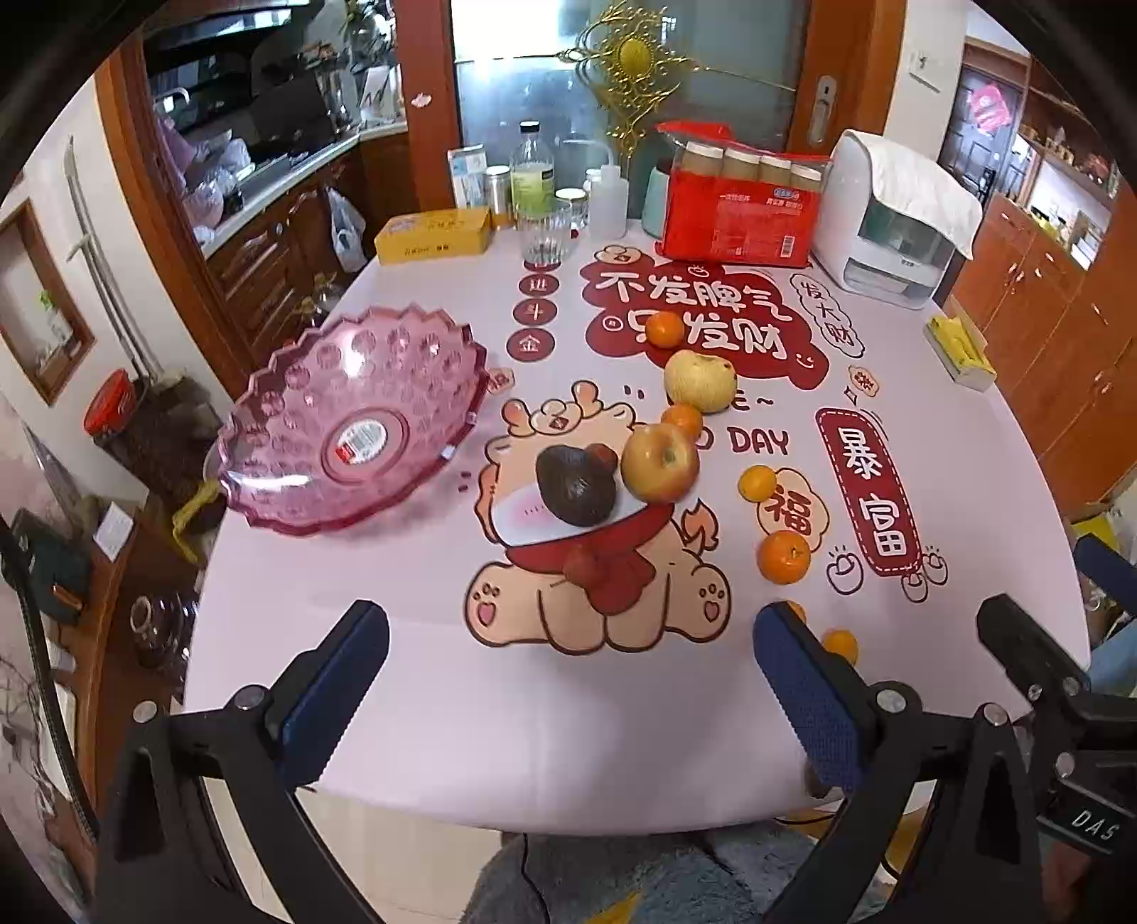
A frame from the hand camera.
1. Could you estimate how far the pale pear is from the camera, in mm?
About 383 mm
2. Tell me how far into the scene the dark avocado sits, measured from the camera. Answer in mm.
About 322 mm
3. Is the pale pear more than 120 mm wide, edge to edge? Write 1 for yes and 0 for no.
0
